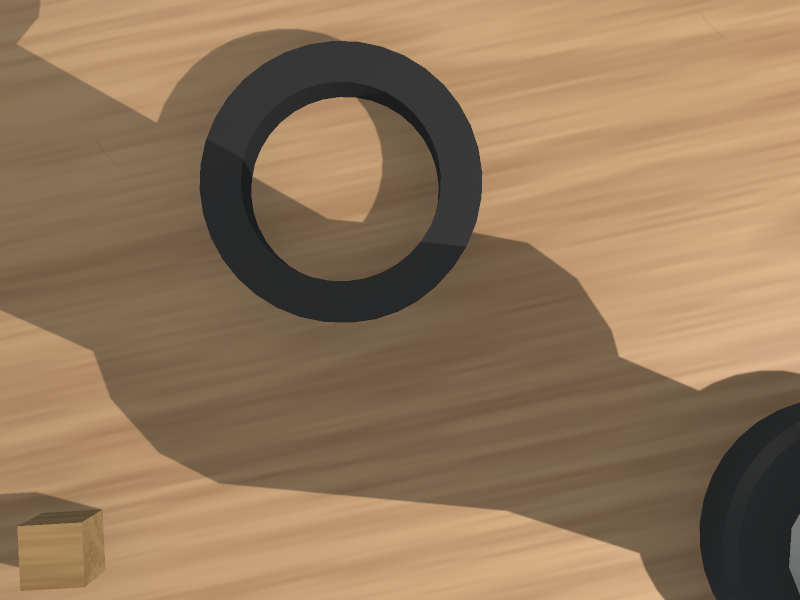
| the block at pixel (x=61, y=550) z-depth (millimetres) | 349 |
| point (x=62, y=561) camera depth (millimetres) | 349 |
| viewer distance to point (x=642, y=27) (millimetres) | 377 |
| point (x=267, y=280) depth from viewpoint (millimetres) | 351 |
| direct distance point (x=94, y=527)–the block at pixel (x=61, y=550) (millimetres) | 17 |
| point (x=94, y=527) depth from viewpoint (millimetres) | 363 |
